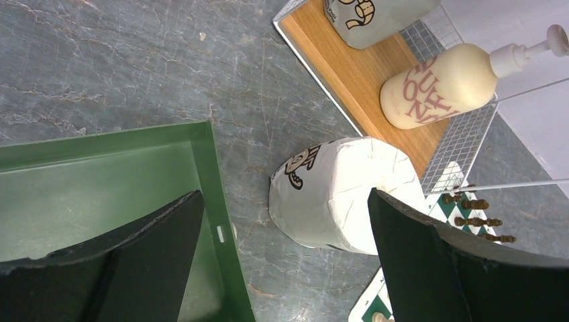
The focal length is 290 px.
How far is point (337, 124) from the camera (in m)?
0.38
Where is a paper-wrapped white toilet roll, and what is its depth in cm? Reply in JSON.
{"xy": [323, 182], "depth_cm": 22.7}
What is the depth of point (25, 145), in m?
0.17
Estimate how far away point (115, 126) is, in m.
0.25
